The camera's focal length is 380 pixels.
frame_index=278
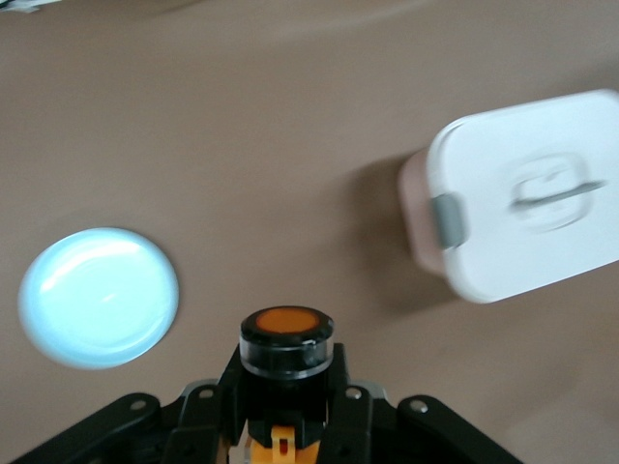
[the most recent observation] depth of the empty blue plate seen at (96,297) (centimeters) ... 50.9
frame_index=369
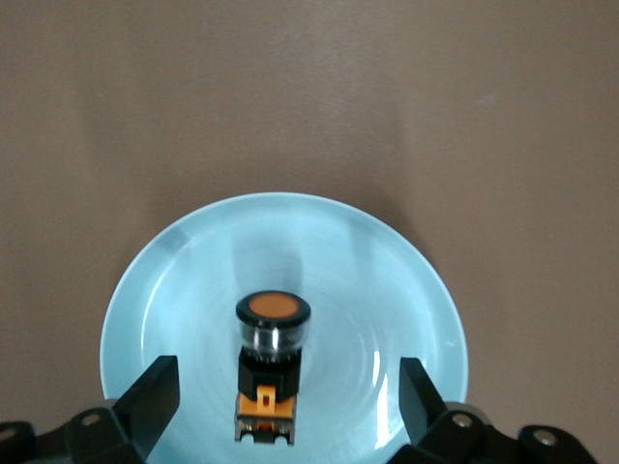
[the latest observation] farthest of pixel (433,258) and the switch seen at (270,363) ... pixel (433,258)
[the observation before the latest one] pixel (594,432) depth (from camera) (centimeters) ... 71.5
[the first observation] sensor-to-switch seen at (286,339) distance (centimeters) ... 13.0
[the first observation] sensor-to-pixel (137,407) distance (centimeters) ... 10.8
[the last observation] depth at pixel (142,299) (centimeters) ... 19.6
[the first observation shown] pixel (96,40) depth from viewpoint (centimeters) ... 50.2
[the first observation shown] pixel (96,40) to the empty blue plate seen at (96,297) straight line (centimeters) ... 34.9
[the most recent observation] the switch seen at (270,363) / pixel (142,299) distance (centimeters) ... 7.8
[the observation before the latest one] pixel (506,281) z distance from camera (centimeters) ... 48.0
